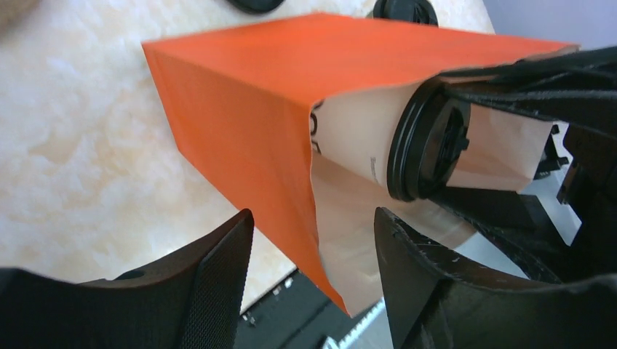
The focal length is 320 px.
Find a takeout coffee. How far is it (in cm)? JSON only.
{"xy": [388, 131], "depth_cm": 20.0}
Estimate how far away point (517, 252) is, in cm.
18.9
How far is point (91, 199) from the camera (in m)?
0.298
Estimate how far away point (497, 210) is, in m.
0.214
